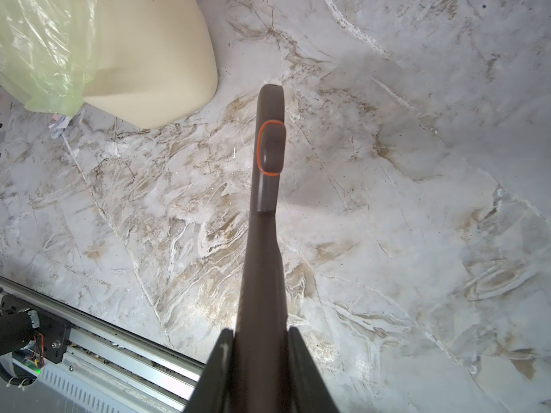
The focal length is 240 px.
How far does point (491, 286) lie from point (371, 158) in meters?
0.189

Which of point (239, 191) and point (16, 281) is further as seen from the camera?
point (16, 281)

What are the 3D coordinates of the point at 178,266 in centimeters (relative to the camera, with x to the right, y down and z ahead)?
(-16.0, 9.3, 38.2)

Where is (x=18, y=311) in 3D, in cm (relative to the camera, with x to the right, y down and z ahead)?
(-51.9, 19.8, 44.4)

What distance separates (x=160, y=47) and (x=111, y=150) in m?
0.266

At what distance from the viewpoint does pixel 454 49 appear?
320 millimetres

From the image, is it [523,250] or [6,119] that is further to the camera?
[6,119]

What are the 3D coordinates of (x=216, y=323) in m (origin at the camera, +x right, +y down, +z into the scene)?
(-0.091, 0.167, 0.357)

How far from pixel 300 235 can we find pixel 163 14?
0.981 ft

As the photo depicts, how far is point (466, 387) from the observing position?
0.922 ft

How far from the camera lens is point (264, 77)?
1.248ft

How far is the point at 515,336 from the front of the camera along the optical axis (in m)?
0.276

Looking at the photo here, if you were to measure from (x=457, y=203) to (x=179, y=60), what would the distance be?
38.3 cm

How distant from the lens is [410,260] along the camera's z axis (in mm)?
307

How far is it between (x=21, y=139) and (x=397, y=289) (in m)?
0.811

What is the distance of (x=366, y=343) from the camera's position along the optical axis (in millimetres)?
308

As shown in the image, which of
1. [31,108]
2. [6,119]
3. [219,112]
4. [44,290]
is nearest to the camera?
[31,108]

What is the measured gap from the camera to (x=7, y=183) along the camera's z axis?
512 millimetres

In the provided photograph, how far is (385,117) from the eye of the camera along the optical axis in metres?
0.331

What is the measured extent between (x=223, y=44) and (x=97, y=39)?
0.247m

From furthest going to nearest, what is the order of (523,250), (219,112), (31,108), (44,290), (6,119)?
(6,119) → (44,290) → (219,112) → (523,250) → (31,108)

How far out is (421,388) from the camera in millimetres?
290

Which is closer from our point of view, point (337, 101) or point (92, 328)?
point (337, 101)
